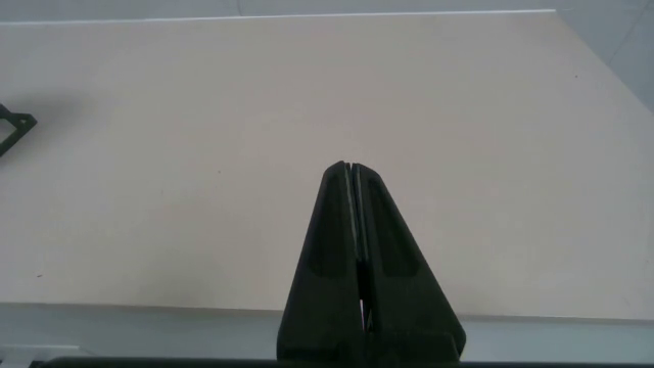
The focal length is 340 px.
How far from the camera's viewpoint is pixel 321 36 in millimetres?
624

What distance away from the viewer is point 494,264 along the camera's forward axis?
1.066 ft

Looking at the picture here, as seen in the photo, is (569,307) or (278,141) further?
(278,141)

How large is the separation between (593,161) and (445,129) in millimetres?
176

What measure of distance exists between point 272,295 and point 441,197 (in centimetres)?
21.3

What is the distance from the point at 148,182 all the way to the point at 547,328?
454mm

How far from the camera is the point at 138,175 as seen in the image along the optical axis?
42.1cm

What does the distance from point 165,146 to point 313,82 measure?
0.241 m

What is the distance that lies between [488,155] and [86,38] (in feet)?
2.542

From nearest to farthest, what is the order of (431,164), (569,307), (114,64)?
1. (569,307)
2. (431,164)
3. (114,64)

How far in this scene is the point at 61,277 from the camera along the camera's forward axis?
0.339m

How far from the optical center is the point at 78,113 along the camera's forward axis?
1.669ft

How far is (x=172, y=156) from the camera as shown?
44.0 centimetres

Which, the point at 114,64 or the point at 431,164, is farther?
the point at 114,64

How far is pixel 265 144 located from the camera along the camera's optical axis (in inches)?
17.60

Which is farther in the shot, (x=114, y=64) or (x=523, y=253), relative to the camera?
(x=114, y=64)

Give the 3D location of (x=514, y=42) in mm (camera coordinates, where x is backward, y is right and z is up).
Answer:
(-582, 331, 245)

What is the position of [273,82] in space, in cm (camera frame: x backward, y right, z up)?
(-53.8, -8.4, 16.1)

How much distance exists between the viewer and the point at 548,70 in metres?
0.524

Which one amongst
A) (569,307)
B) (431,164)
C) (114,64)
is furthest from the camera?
(114,64)

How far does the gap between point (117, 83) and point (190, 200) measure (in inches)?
12.45

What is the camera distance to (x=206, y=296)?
0.321 meters

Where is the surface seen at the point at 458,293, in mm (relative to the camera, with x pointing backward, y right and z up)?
(-309, 123, -104)
